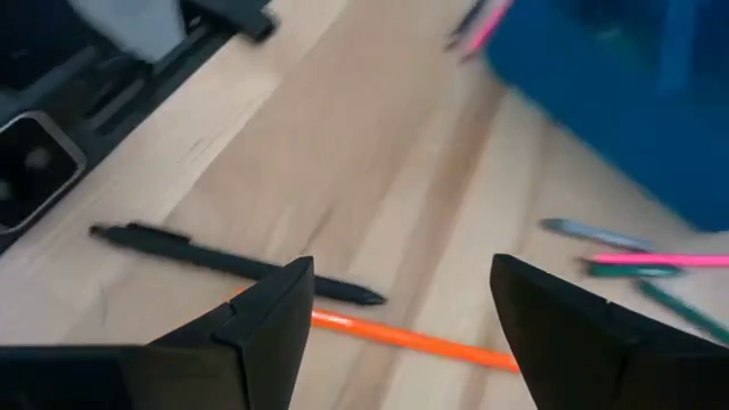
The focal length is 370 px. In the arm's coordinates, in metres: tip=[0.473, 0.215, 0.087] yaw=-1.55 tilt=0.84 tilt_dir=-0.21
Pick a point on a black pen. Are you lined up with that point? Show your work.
Black pen: pixel (229, 261)
Where the gripper would land if it went straight down: (344, 318)
Error right in the picture ≈ -0.060 m
Error up in the picture ≈ 0.024 m
Picture right, in the arm's axes = (cos(yaw), sin(yaw)) = (cos(-1.55), sin(-1.55)) = (0.021, -1.000)
Picture up, in the arm's axes = (-sin(yaw), cos(yaw)) = (1.000, 0.021)
Move = error right × picture right + error up × picture up = -0.060 × (0.021, -1.000) + 0.024 × (1.000, 0.021) = (0.023, 0.061) m
Goal = tip + move = (0.473, 0.215) + (0.023, 0.061) = (0.496, 0.276) m
Distance to move = √(0.023² + 0.061²) = 0.065 m
Lined up (within 0.02 m)? 0.065 ≥ 0.02, so no
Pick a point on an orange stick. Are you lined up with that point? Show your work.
Orange stick: pixel (410, 341)
Where the gripper would land if it went straight down: (344, 318)
Error right in the picture ≈ 0.035 m
Error up in the picture ≈ -0.010 m
Picture right, in the arm's axes = (cos(yaw), sin(yaw)) = (cos(-1.55), sin(-1.55)) = (0.021, -1.000)
Picture up, in the arm's axes = (-sin(yaw), cos(yaw)) = (1.000, 0.021)
Move = error right × picture right + error up × picture up = 0.035 × (0.021, -1.000) + (-0.010) × (1.000, 0.021) = (-0.009, -0.035) m
Goal = tip + move = (0.473, 0.215) + (-0.009, -0.035) = (0.464, 0.180) m
Distance to move = √((-0.009)² + (-0.035)²) = 0.036 m
Lined up (within 0.02 m)? 0.036 ≥ 0.02, so no
